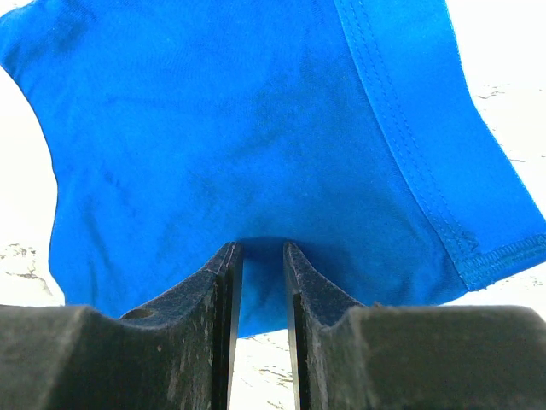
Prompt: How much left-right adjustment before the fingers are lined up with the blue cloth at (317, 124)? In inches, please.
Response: right 0.9 inches

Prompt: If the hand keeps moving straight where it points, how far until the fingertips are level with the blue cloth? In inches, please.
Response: 1.0 inches

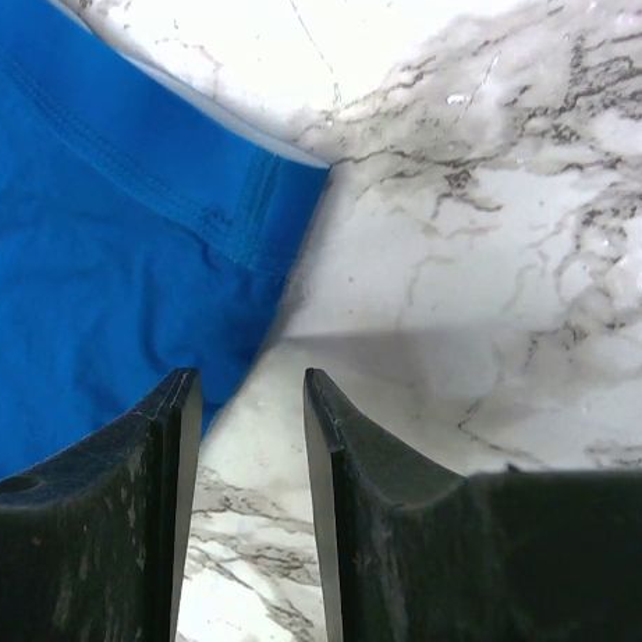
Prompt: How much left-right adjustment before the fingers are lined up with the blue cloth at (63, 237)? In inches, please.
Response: left 2.5 inches

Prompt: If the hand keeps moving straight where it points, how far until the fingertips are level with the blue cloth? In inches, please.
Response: 2.1 inches

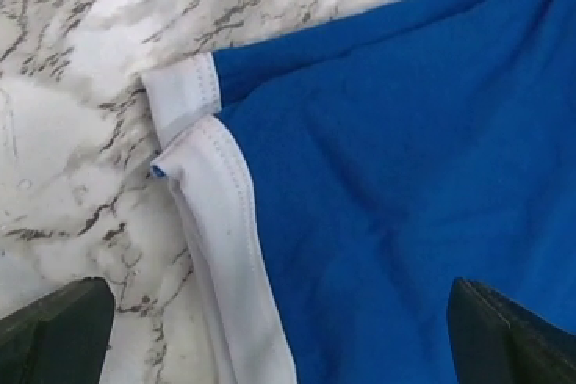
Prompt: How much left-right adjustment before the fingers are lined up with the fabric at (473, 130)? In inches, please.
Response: right 2.5 inches

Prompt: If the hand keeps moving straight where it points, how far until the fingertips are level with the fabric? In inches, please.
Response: 2.8 inches

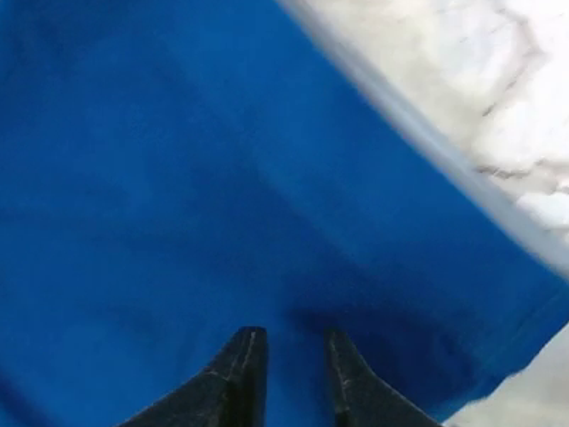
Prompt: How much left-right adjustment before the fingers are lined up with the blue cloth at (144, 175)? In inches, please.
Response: left 1.7 inches

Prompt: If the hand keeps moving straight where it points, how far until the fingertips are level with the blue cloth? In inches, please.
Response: 1.7 inches

